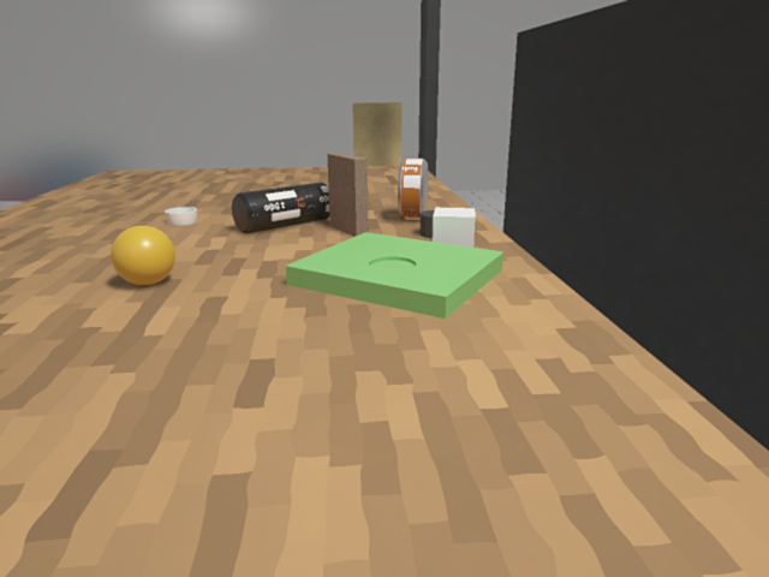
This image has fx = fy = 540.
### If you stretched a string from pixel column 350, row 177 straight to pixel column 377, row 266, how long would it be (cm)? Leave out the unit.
19

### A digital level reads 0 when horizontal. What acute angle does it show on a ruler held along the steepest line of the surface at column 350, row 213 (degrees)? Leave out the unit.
90

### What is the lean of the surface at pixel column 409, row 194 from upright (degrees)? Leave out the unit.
1

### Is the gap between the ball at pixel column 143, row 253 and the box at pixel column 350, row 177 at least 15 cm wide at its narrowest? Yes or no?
yes

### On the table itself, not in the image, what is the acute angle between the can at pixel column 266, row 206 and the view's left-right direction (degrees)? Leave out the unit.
40

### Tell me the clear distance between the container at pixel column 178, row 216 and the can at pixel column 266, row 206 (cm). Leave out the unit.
8

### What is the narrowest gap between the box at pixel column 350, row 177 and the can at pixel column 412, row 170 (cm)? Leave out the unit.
6

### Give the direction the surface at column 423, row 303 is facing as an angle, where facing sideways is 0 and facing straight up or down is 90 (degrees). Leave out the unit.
0

